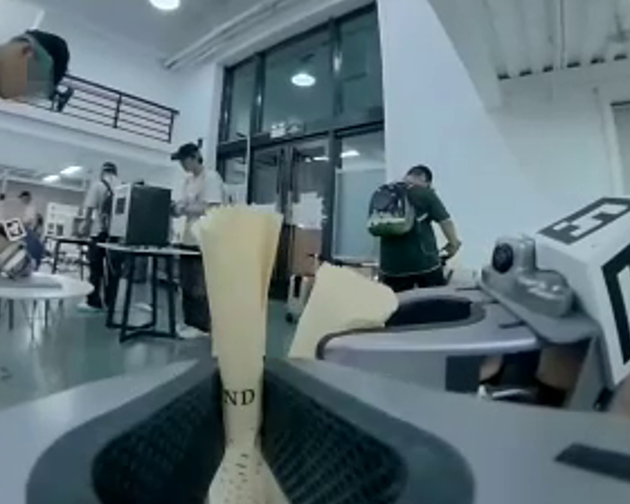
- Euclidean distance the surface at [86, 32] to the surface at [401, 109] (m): 5.55
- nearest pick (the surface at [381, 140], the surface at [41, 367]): surface at [41, 367]
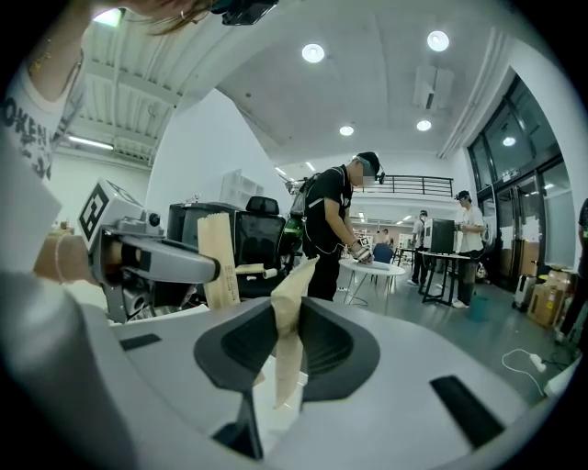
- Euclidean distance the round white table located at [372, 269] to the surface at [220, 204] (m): 1.45
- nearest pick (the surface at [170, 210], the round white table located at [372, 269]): round white table located at [372, 269]
